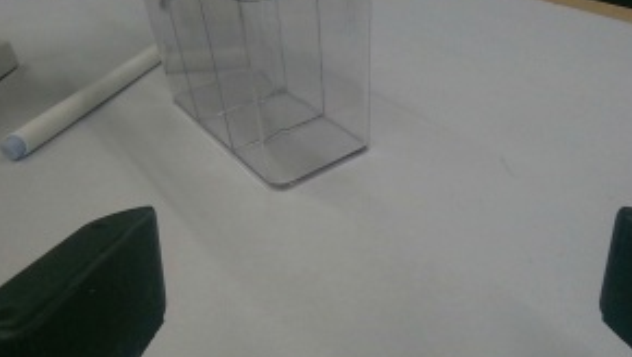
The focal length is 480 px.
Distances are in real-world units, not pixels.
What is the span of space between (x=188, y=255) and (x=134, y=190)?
5.7 cm

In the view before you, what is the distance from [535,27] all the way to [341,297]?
0.306 m

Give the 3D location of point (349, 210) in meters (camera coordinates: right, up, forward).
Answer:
(0.015, -0.014, 0.207)

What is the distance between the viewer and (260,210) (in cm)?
21.1

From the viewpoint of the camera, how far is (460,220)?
0.198 m

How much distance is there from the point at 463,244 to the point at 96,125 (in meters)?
0.217

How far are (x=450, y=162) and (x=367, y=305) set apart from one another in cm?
9.8

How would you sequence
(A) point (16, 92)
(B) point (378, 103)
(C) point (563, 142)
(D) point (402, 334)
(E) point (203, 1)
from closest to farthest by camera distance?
(D) point (402, 334), (E) point (203, 1), (C) point (563, 142), (B) point (378, 103), (A) point (16, 92)

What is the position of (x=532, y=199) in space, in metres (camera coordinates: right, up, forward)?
(0.096, -0.009, 0.206)

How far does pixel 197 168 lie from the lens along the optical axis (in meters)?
0.239

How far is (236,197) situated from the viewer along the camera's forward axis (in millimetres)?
219

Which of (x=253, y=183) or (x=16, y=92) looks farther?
(x=16, y=92)

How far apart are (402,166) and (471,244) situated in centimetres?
6.0

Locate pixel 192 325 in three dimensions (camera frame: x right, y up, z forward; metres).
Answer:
(-0.042, -0.051, 0.163)

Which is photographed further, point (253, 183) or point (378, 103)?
point (378, 103)

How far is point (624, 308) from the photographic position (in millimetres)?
79

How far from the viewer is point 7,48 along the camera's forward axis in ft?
1.146

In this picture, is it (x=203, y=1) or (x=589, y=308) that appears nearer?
(x=589, y=308)

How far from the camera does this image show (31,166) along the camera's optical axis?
25.0cm

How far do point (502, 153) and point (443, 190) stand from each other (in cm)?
4.6

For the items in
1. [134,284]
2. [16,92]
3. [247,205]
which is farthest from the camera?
[16,92]

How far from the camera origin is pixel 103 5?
0.465 metres

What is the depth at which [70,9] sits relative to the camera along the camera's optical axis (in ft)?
1.503
